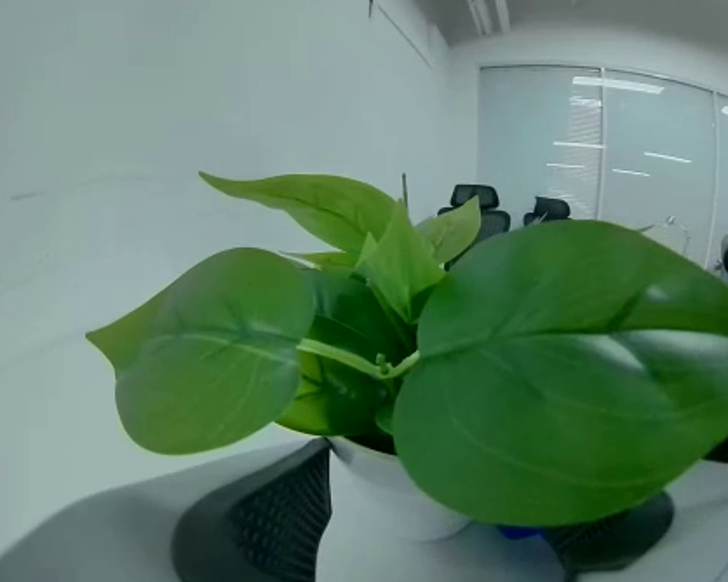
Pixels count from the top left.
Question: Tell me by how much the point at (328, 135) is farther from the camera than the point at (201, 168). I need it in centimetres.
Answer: Taking the point at (201, 168) as the reference, the point at (328, 135) is farther away by 35.2 cm.

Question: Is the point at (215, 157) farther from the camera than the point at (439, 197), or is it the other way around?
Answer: Given the point at (215, 157) and the point at (439, 197), the farther one from the lens is the point at (439, 197).

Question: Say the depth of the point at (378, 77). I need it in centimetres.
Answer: The point at (378, 77) has a depth from the camera of 118.5 cm.

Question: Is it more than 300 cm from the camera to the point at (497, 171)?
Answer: No

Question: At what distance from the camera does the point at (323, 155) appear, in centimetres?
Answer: Measured from the camera, the point at (323, 155) is 101.6 cm away.

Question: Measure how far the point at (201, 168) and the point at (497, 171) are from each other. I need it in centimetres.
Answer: The estimated distance from the point at (497, 171) to the point at (201, 168) is 209.5 cm.

